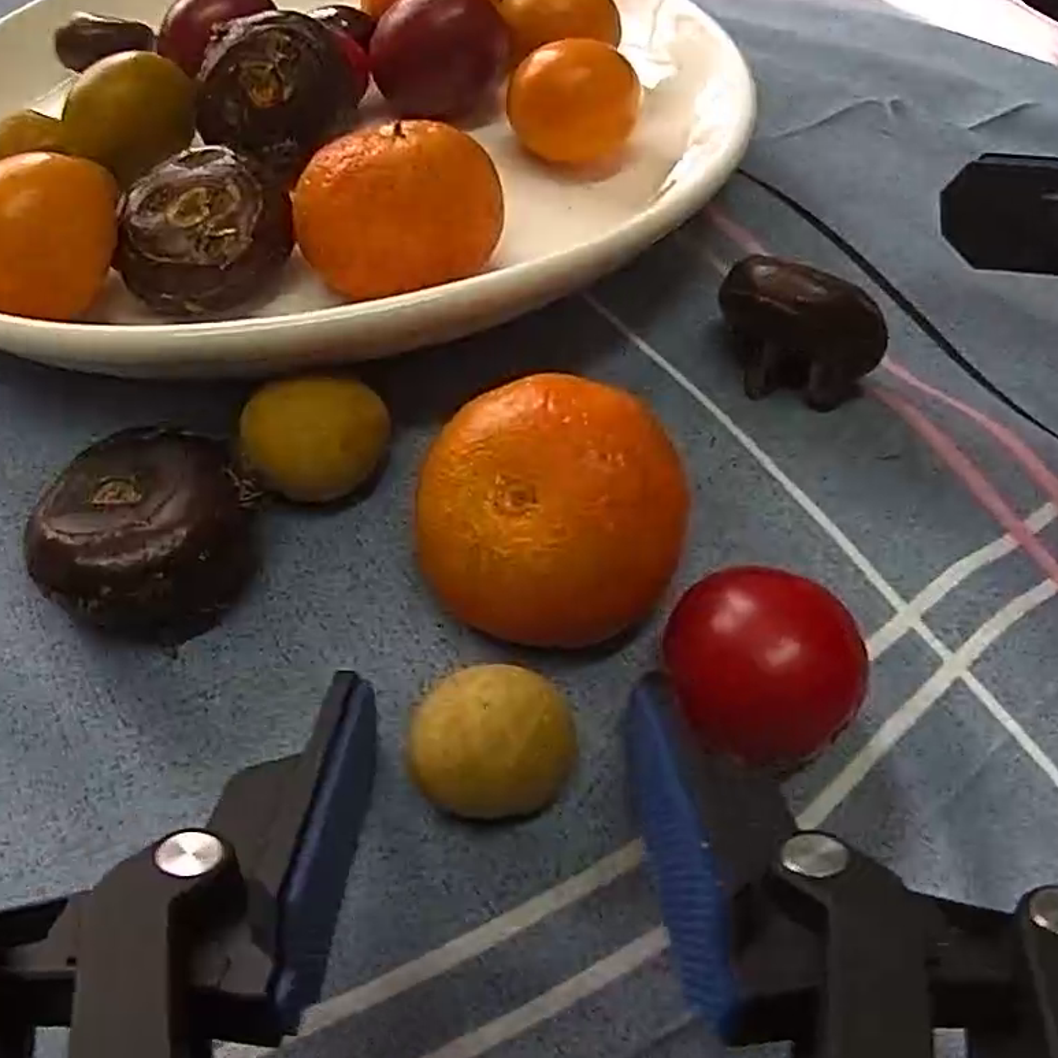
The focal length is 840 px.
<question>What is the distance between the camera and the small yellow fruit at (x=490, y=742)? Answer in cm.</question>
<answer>Approx. 11 cm.</answer>
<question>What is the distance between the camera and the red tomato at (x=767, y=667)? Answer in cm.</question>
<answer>Approx. 11 cm.</answer>
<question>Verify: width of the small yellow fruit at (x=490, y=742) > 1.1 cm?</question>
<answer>Yes.</answer>
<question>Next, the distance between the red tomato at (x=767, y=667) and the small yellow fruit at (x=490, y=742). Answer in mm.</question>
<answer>Approx. 40 mm.</answer>
